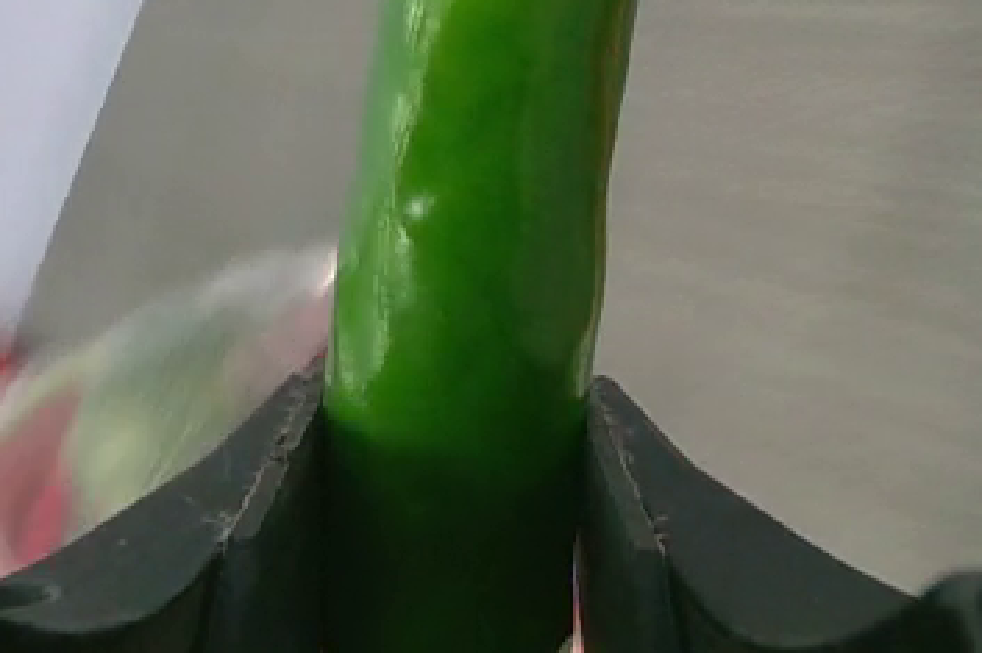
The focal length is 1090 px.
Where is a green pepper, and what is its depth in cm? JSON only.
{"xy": [468, 251], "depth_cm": 11.1}
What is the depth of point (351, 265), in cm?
11.7
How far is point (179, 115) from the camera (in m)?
0.818
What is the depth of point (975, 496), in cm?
39.3
